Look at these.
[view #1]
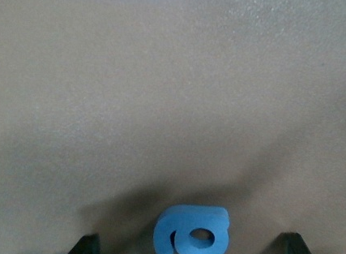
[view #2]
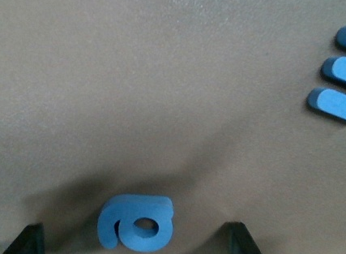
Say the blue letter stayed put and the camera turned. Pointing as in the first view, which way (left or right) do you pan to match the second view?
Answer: Right.
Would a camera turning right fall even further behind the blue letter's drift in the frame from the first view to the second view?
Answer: Yes.
